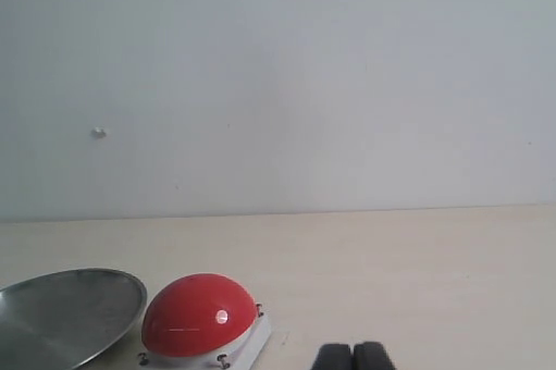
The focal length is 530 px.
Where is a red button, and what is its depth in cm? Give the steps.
Pixel: (199, 316)
Edges: (141, 328), (269, 337)
Size in the image = √((269 − 141)² + (337 − 328)²) = 128 px
Physical size ≈ 10.2 cm
Distance = focal length × physical size ÷ size in the image = 530 × 10.2 ÷ 128 = 42.2 cm
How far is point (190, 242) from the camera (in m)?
0.678
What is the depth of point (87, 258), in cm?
66.7
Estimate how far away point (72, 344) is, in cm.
49.4
